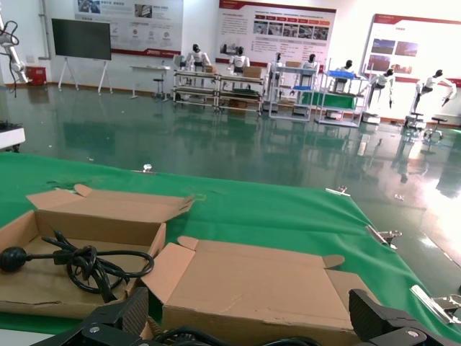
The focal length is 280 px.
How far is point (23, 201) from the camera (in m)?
0.620
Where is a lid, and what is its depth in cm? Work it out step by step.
Position in the image: (101, 203)
Opposite edges: (32, 194), (186, 211)
Span in the image = sqrt((186 - 32)^2 + (211 - 194)^2) = 155 px
Actual span ≈ 31.4 cm
Depth = focal length * actual span / span in the image = 280 * 31.4 / 155 = 56.7 cm
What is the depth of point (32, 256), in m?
0.411
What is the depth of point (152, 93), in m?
6.232
